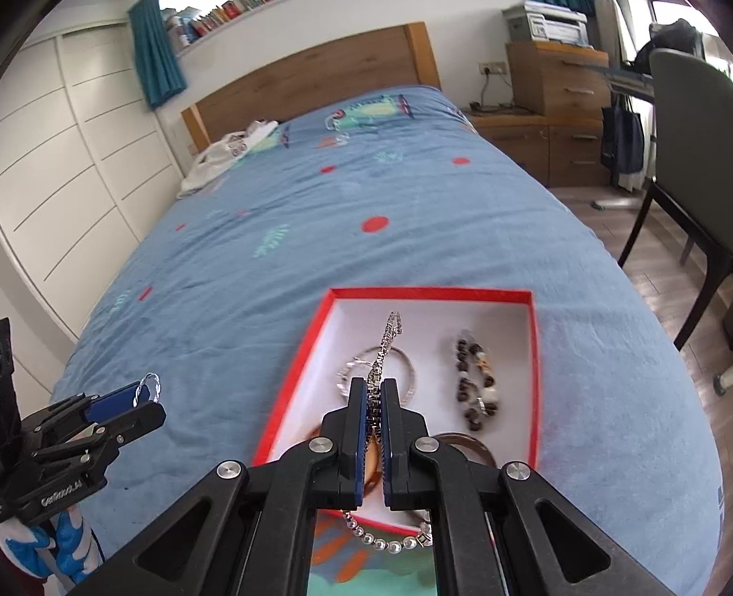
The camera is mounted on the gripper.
Which is the far one, point (549, 448) or point (377, 105)? Answer: point (377, 105)
What is the distance between the camera and point (261, 120), in inches? Leave out the unit. Answer: 51.7
From where this photo was taken, how far away is point (283, 173), in inches? Leave out the unit. Answer: 33.8
How long would a straight line from point (283, 173) to point (377, 105) be, in inches? Leave out the unit. Answer: 23.6
Identify the one closer to the camera: point (303, 93) or point (460, 319). Answer: point (460, 319)
